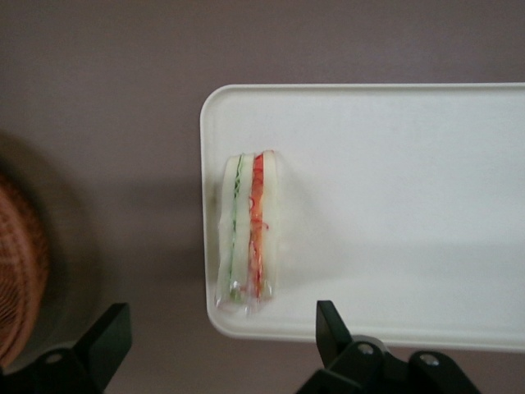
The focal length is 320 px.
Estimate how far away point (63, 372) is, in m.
0.092
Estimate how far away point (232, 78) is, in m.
0.314
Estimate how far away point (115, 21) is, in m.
0.313
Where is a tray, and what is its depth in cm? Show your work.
Location: (394, 205)
Edge pixels: (362, 84), (362, 334)
Apparent size = 334 - 84 = 250 px
Real size ≈ 26.5 cm
Depth = focal length * real size / apparent size = 320 * 26.5 / 250 = 33.9 cm
